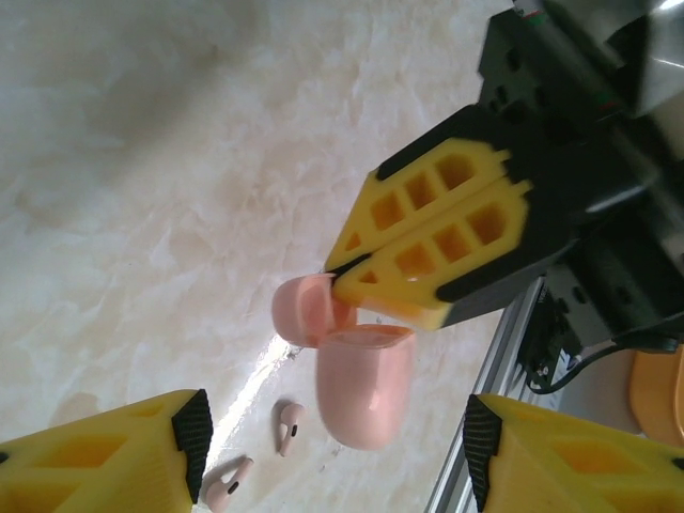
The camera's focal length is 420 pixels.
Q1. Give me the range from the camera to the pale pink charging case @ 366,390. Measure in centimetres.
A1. 10.2

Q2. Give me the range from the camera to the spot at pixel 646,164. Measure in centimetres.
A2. 11.2

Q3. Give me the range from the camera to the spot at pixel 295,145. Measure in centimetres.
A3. 28.7

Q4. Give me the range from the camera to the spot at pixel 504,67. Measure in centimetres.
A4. 13.4

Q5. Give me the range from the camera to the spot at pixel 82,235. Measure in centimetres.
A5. 20.5

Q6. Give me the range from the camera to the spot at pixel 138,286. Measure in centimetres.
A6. 22.0

